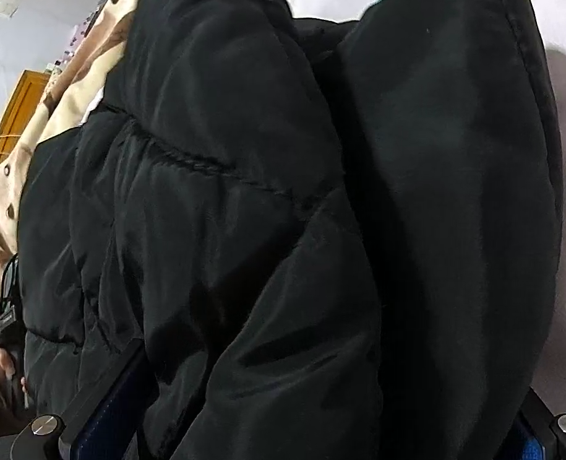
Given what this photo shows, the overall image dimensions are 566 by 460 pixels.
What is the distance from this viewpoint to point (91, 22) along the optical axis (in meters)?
1.506

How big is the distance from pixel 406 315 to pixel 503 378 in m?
0.023

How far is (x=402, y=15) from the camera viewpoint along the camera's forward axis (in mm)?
77

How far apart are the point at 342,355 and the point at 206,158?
5.0cm

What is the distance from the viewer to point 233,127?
0.255 feet

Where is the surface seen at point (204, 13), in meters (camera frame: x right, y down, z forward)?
(-0.021, -0.057, 0.088)

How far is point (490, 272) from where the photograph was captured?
5.8 cm

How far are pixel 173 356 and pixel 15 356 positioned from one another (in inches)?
18.31

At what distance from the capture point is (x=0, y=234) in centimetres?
83.1

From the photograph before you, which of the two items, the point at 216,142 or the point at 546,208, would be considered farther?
the point at 216,142

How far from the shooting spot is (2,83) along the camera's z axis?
1.455 metres

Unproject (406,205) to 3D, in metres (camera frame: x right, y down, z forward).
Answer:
(0.024, -0.005, 0.070)

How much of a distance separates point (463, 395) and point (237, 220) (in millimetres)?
54

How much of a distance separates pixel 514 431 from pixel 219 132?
92 millimetres

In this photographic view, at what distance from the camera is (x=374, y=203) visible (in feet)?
0.250

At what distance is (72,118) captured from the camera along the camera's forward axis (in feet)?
2.747

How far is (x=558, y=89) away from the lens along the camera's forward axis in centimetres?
7.9

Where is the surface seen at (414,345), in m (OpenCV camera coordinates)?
(0.024, 0.022, 0.066)

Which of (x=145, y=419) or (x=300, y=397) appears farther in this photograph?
(x=145, y=419)

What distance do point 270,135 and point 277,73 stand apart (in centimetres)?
1.5

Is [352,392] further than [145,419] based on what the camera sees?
No
